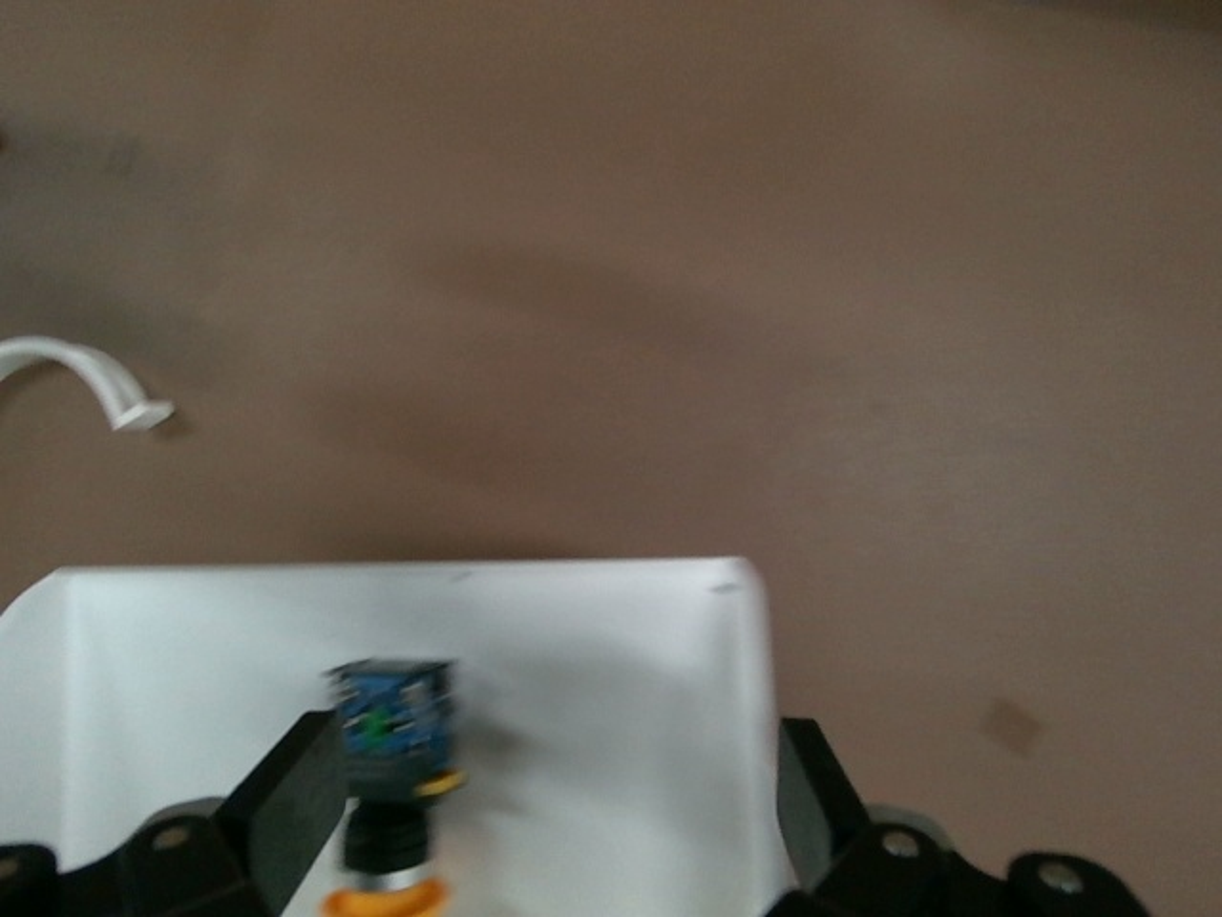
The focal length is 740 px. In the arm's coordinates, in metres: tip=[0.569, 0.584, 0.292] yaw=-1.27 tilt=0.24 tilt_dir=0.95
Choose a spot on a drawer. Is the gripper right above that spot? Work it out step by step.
Drawer: pixel (631, 652)
Where the gripper would land: (622, 653)
Offset right in the picture ≈ 0.003 m
Offset up in the picture ≈ 0.000 m
Picture right, in the arm's axes = (cos(yaw), sin(yaw)) = (cos(-1.27), sin(-1.27)) = (0.296, -0.955)
Picture up, in the arm's axes = (-sin(yaw), cos(yaw)) = (0.955, 0.296)
Move = offset right × picture right + offset up × picture up = 0.003 × (0.296, -0.955) + 0.000 × (0.955, 0.296) = (0.001, -0.003) m
Goal = tip + move = (0.569, 0.584) + (0.001, -0.003) = (0.570, 0.581) m
Length of the move = √(0.001² + (-0.003)²) = 0.003 m
Lined up (within 0.02 m)? 0.003 < 0.02, so yes
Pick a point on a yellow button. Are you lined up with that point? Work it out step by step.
Yellow button: pixel (442, 784)
Where the gripper would land: (622, 653)
Offset right in the picture ≈ -0.056 m
Offset up in the picture ≈ -0.038 m
Picture right, in the arm's axes = (cos(yaw), sin(yaw)) = (cos(-1.27), sin(-1.27)) = (0.296, -0.955)
Picture up, in the arm's axes = (-sin(yaw), cos(yaw)) = (0.955, 0.296)
Move = offset right × picture right + offset up × picture up = -0.056 × (0.296, -0.955) + (-0.038) × (0.955, 0.296) = (-0.053, 0.042) m
Goal = tip + move = (0.569, 0.584) + (-0.053, 0.042) = (0.516, 0.626) m
Length of the move = √((-0.053)² + 0.042²) = 0.068 m
Lined up (within 0.02 m)? 0.068 ≥ 0.02, so no
